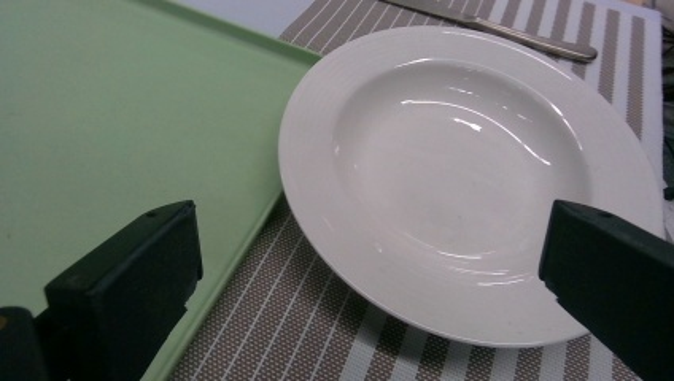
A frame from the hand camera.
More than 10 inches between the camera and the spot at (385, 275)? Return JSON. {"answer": false}
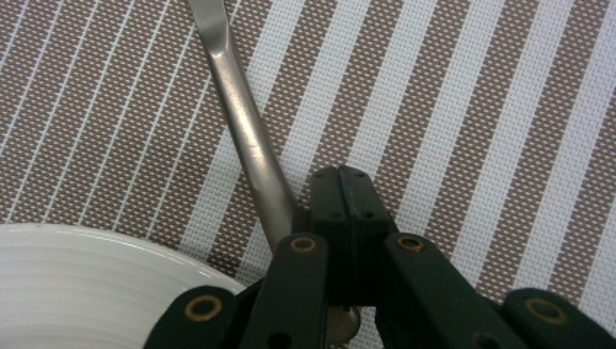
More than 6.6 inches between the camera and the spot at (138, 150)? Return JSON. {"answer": false}
